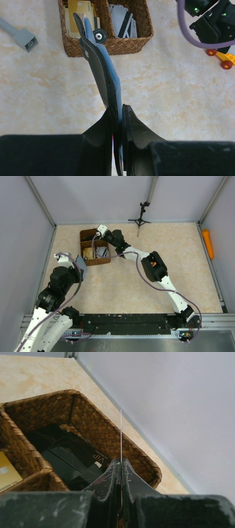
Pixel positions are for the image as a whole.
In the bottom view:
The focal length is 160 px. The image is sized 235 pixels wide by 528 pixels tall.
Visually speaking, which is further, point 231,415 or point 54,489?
point 231,415

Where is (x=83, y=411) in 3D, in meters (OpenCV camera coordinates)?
(-0.055, -0.046, 0.262)

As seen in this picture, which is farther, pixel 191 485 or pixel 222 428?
pixel 191 485

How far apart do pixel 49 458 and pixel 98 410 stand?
10.0 cm

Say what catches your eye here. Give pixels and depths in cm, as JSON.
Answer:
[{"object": "wicker basket", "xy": [94, 425], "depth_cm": 26.0}, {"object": "thin card", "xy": [120, 436], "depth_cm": 23.1}]

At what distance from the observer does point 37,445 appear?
0.792 ft

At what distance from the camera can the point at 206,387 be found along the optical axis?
250 millimetres

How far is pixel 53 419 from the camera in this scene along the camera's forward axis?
0.267 meters

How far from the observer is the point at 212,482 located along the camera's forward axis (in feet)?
0.952

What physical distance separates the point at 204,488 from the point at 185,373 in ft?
0.730

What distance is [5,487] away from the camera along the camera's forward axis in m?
0.185

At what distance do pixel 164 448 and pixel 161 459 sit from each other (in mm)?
25

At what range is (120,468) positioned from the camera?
0.118m

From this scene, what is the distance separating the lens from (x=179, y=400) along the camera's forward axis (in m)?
0.290

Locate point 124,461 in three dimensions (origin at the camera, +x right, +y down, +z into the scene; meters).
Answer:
(0.006, 0.018, 0.136)

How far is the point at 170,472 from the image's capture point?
0.326m

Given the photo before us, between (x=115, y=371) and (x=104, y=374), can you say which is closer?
(x=115, y=371)

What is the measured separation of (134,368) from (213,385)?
6.62 inches
